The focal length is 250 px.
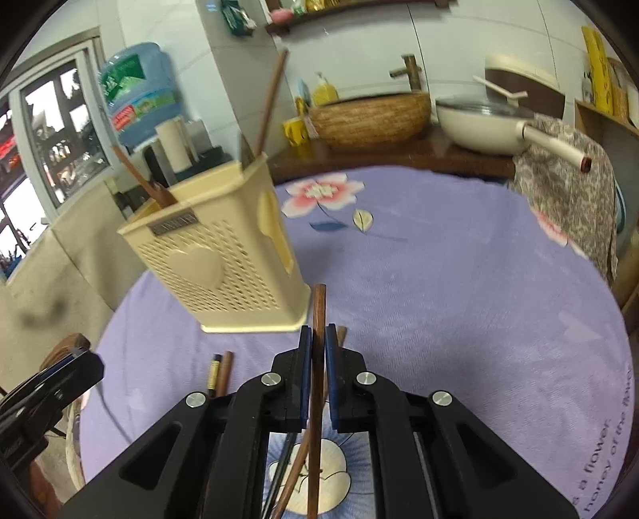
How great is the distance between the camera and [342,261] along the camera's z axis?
0.292m

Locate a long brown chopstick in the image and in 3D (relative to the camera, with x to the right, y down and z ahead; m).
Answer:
[318,319], at (0.000, 0.027, 0.127)

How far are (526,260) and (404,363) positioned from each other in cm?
18.2

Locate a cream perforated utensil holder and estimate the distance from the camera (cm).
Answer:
(216, 260), 17.7 cm

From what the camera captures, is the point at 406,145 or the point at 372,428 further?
the point at 406,145

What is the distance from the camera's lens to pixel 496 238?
23.6 cm

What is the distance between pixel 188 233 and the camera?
0.527ft

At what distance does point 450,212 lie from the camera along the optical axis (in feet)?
0.988

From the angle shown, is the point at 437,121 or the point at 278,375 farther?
the point at 437,121

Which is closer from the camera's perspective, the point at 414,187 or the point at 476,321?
the point at 476,321

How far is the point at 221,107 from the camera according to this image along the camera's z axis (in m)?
0.646

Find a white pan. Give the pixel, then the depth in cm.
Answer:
(479, 124), 38.1 cm

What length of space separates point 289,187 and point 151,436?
19.94 inches

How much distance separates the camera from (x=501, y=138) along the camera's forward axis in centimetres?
37.3

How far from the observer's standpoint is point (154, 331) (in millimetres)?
283

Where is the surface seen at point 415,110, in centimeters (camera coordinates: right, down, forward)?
(25.1, -41.1, 50.2)

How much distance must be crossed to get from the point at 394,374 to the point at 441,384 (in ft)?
0.129

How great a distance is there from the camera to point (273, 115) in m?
0.817

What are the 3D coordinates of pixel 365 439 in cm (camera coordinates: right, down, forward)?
(3.3, 12.3, 14.3)

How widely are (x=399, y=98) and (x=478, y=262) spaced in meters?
0.487
